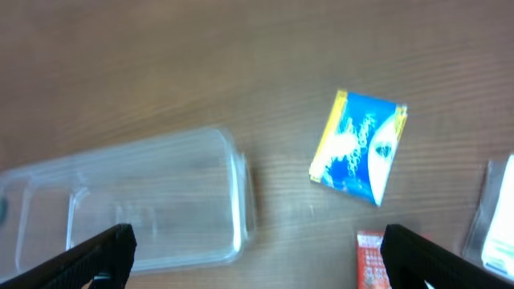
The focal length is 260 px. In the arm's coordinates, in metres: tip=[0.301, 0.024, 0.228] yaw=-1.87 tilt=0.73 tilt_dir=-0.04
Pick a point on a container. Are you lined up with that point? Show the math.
Container: pixel (165, 184)
Spot straight below the gripper: (300, 223)
Error right in the image ≈ -0.194 m
Error up in the image ≈ 0.053 m
Image right, in the arm's axes = (cos(yaw), sin(yaw)) = (cos(-1.87), sin(-1.87)) = (-0.295, -0.956)
Image up, in the arm's axes = (-sin(yaw), cos(yaw)) = (0.956, -0.295)
Move = error right * image right + error up * image up = -0.194 * (-0.295, -0.956) + 0.053 * (0.956, -0.295) = (0.108, 0.170) m
Target = tip + move = (0.301, 0.024) + (0.108, 0.170) = (0.409, 0.194) m
Length of the move = sqrt(0.108^2 + 0.170^2) = 0.201 m
Lined up (within 0.02 m)? 0.201 >= 0.02, so no
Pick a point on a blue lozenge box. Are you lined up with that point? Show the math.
Blue lozenge box: pixel (352, 161)
Spot straight below the gripper: (300, 223)
Error right in the image ≈ 0.064 m
Error up in the image ≈ 0.069 m
Image right, in the arm's axes = (cos(yaw), sin(yaw)) = (cos(-1.87), sin(-1.87)) = (-0.295, -0.956)
Image up, in the arm's axes = (-sin(yaw), cos(yaw)) = (0.956, -0.295)
Move = error right * image right + error up * image up = 0.064 * (-0.295, -0.956) + 0.069 * (0.956, -0.295) = (0.047, -0.082) m
Target = tip + move = (0.301, 0.024) + (0.047, -0.082) = (0.348, -0.058) m
Length of the move = sqrt(0.047^2 + (-0.082)^2) = 0.095 m
Lined up (within 0.02 m)? 0.095 >= 0.02, so no
